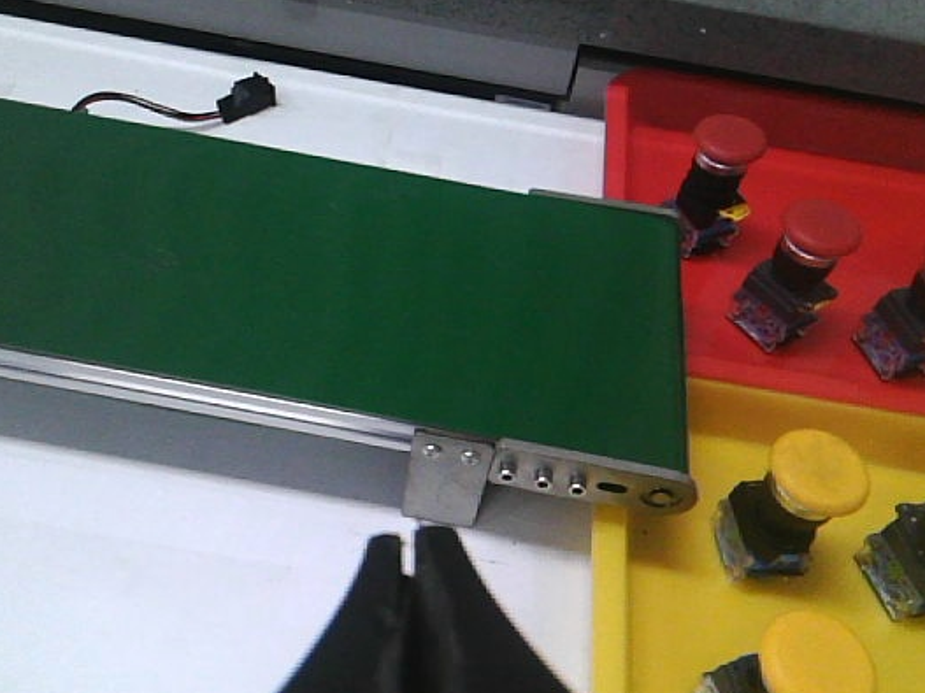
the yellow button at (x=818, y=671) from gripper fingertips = 227 mm.
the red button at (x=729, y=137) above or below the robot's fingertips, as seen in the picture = Above.
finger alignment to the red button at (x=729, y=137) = 166 mm to the right, then 21 mm up.
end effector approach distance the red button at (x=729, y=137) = 377 mm.
